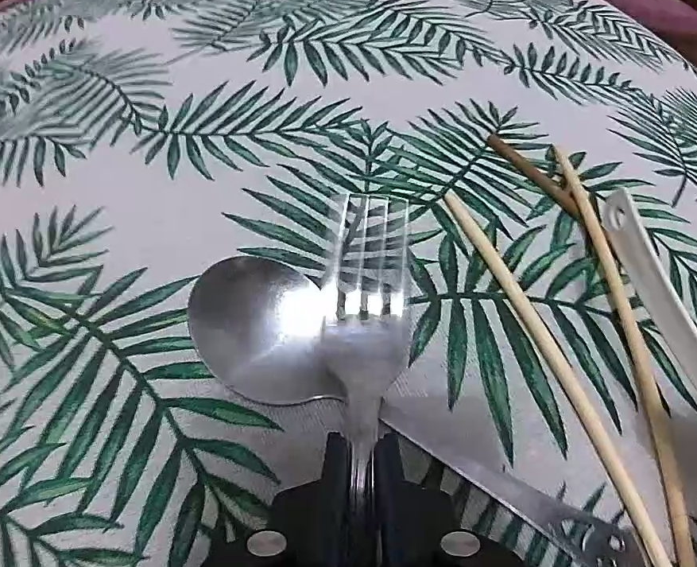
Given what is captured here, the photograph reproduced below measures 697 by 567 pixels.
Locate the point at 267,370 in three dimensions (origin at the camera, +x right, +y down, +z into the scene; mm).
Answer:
(-23, 25, 138)

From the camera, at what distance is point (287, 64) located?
26.1 centimetres

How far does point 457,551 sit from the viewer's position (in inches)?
2.88

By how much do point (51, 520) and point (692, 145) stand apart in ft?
1.22

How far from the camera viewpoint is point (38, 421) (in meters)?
0.13

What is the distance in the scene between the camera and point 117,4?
1.122ft

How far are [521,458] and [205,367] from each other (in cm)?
10.2

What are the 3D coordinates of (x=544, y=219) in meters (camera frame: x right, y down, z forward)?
(0.081, -0.028, 0.193)

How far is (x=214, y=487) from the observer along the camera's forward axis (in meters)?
0.12

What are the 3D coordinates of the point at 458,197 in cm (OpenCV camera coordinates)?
(4.5, -3.6, 19.7)

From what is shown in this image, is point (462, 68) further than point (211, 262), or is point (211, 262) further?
point (462, 68)

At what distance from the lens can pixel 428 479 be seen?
0.13 m

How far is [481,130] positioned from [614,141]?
82 millimetres

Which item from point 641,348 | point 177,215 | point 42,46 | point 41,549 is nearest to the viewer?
point 41,549

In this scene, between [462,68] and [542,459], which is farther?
[462,68]

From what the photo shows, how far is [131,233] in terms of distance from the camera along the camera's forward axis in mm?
181

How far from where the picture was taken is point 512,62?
0.28 meters

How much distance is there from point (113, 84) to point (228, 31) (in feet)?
0.28

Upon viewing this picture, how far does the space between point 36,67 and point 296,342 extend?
30.9cm

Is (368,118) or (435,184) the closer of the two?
(435,184)

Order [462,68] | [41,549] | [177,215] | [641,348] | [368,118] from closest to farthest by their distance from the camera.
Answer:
[41,549]
[641,348]
[177,215]
[368,118]
[462,68]

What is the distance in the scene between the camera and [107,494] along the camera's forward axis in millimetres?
122

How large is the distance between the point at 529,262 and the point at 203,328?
0.394ft
